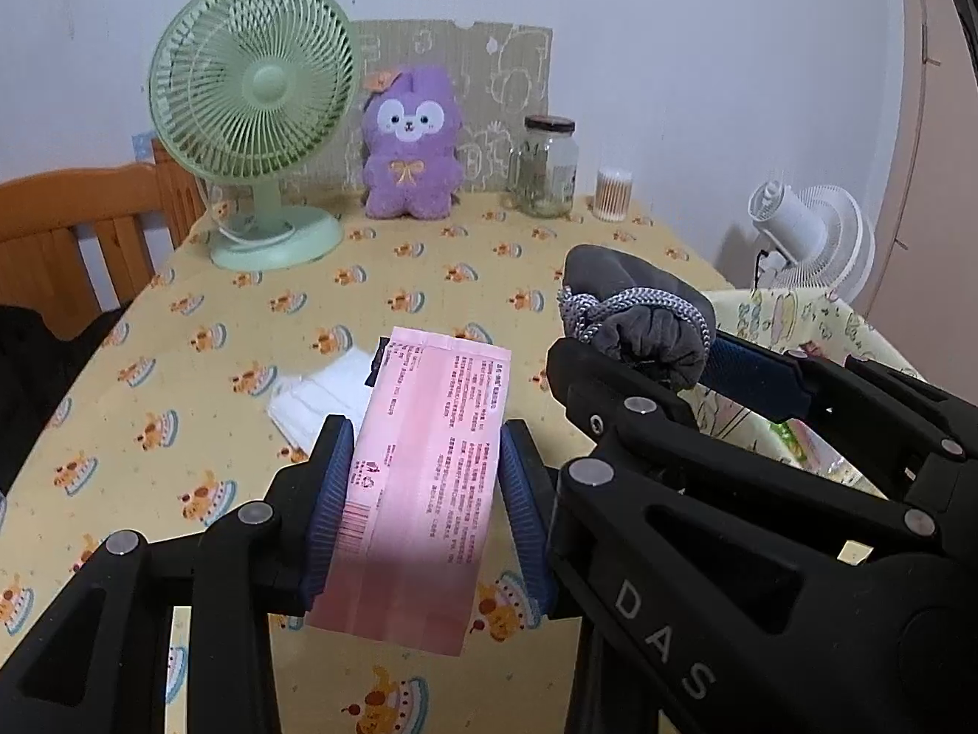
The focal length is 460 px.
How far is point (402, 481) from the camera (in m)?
0.11
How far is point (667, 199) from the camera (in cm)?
74.2
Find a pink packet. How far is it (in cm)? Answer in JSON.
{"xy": [428, 475], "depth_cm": 11.0}
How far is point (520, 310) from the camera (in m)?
0.42
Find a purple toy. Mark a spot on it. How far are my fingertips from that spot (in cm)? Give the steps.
Where the fingertips would meet: at (420, 430), depth ≈ 13.1 cm
Purple toy: at (413, 142), depth ≈ 57.1 cm
Ahead = object depth - fingertip depth = 57.1 - 13.1 = 44.0 cm
Right of the fingertips ≈ -1.0 cm
Down from the fingertips ≈ -25.7 cm
Total distance = √(ahead² + right² + down²) = √(44.0² + (-1.0)² + (-25.7)²) = 51.0 cm
